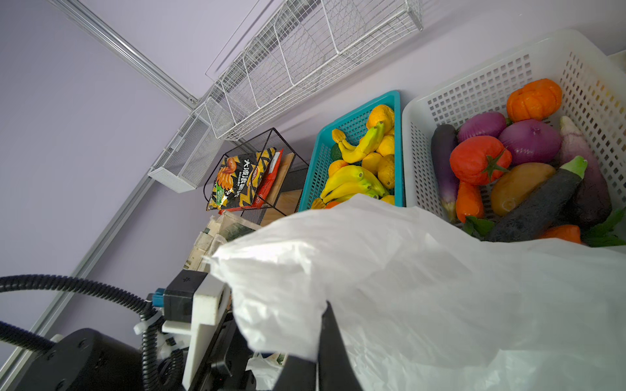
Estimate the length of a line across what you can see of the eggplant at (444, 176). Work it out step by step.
True size ≈ 18.4 cm
Edge pixels: (443, 124), (446, 212)
Apparent size = √((446 − 443)² + (212 − 124)²) = 88 px
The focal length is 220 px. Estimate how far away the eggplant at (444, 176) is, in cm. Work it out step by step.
Depth = focal length × true size ÷ apparent size = 220 × 18.4 ÷ 88 = 46.0 cm
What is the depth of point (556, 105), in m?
0.352
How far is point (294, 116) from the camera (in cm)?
72.5
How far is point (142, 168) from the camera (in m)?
0.691
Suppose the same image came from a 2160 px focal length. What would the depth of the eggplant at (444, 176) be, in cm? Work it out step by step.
Depth = focal length × true size ÷ apparent size = 2160 × 18.4 ÷ 88 = 451.6 cm
